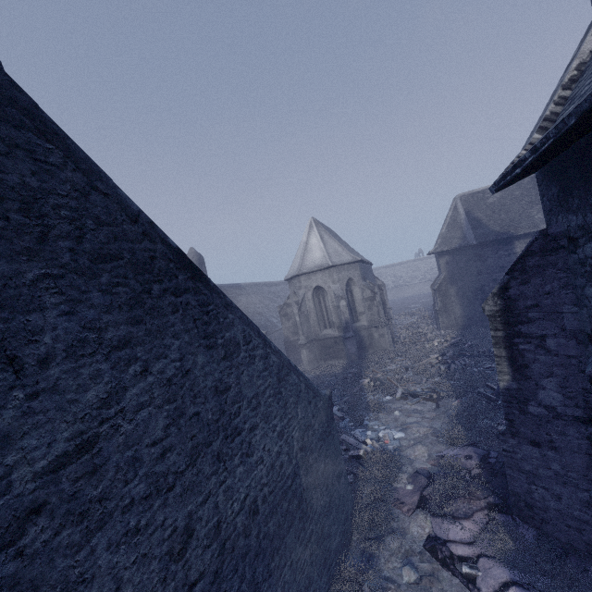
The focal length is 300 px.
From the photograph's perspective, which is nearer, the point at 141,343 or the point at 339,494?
the point at 141,343

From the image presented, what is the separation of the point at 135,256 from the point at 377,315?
21465 mm

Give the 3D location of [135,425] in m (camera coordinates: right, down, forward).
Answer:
(-1.58, 1.28, 2.92)

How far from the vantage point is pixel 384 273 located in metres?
79.5

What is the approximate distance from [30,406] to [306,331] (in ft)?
68.5

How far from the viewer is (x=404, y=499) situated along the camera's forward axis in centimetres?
781

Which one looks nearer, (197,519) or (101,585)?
(101,585)

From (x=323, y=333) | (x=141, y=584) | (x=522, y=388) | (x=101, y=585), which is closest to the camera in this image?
(x=101, y=585)

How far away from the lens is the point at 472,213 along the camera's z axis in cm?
2484

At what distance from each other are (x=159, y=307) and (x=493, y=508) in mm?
8207

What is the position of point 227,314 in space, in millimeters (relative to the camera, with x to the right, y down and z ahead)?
(-1059, 277, 4547)

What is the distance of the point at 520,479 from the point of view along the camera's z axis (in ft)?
19.8

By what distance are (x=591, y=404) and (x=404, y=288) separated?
238 ft

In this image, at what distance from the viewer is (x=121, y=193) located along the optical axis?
11.0 ft

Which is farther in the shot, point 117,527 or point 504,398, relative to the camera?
point 504,398

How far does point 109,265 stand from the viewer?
9.85ft

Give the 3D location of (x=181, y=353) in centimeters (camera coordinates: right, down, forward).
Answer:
(-139, 70, 361)

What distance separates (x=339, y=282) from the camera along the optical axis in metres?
22.5

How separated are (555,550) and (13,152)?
9.88 metres

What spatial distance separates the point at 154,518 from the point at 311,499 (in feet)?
12.5

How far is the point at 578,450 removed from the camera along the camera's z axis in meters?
5.14

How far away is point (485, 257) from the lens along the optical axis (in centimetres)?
2334

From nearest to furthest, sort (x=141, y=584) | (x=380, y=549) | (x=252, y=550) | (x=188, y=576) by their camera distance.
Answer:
(x=141, y=584) → (x=188, y=576) → (x=252, y=550) → (x=380, y=549)
